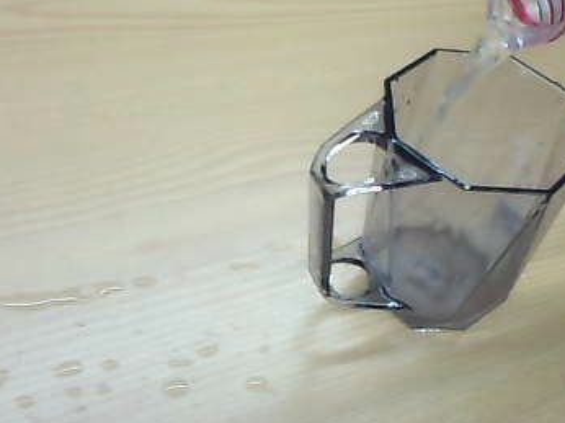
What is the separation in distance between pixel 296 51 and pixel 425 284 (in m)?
0.202

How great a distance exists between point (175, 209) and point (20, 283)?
7.2 centimetres

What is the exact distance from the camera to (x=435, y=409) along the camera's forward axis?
302 millimetres

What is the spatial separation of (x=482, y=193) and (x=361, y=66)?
215 mm

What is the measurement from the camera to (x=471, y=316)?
317mm

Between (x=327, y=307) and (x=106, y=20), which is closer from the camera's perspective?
(x=327, y=307)

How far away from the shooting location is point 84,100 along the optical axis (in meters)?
0.406

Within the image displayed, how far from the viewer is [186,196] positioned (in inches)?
14.45

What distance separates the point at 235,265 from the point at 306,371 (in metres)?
0.061

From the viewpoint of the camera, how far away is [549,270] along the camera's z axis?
35.3 centimetres

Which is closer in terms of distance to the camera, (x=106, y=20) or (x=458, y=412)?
(x=458, y=412)

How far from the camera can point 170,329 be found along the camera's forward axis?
1.048 feet

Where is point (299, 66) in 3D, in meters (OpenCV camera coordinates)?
(0.010, -0.086, 0.440)

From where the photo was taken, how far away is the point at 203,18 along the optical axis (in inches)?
18.21

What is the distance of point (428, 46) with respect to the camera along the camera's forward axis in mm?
464

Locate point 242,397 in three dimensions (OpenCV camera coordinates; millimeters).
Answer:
(-15, 74, 301)

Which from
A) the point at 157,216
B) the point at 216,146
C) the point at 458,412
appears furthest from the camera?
the point at 216,146

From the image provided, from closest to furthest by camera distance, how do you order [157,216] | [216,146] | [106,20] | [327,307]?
[327,307], [157,216], [216,146], [106,20]

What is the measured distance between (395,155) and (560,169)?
0.226 feet

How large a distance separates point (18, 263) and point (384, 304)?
0.156 metres

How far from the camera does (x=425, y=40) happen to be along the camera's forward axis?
18.48 inches

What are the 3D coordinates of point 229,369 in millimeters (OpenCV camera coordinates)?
(-21, 64, 309)

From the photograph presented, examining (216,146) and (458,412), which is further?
(216,146)
